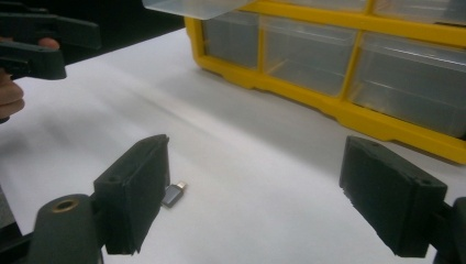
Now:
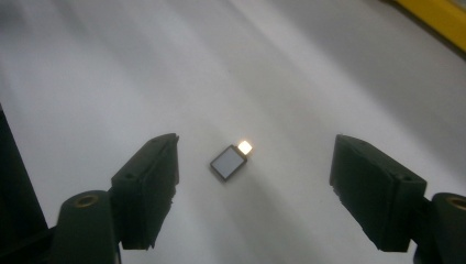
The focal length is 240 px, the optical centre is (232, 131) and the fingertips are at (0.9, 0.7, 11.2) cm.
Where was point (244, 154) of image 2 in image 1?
[180, 187]
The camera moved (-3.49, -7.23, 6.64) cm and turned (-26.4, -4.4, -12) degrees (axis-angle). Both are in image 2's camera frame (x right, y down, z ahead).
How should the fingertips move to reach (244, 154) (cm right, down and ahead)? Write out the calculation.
Same point in image 1: (180, 187)
Lens distortion: small
Corrected for the turn = (180, 187) rotated by (26.4, 4.4, 12) degrees = (200, 65)
Parallax in y = 65 - 154 = -89 px
Pixels from centre = 65 - 131 = -66 px
Depth = (focal length * move down - pixels from centre * move ahead) / parallax = (240 * (-7.23) - (-66) * 6.64) / (-89) = (-1735.2 - (-438.24)) / (-89) = -1296.96 / (-89) = 14.6 cm
Right of the camera = (x - centre x) * depth / focal length = (244 - 232) * 14.6 / 240 = 0.7 cm
Down from the camera = (y - centre y) * depth / focal length = (154 - 131) * 14.6 / 240 = 1.4 cm
From the fingertips = (right, down, depth) - fingertips = (0.7, 1.4, 14.6) - (0.9, 0.7, 11.2) = (-0.2, 0.7, 3.4) cm
Would closing now pinch that exact spot? no
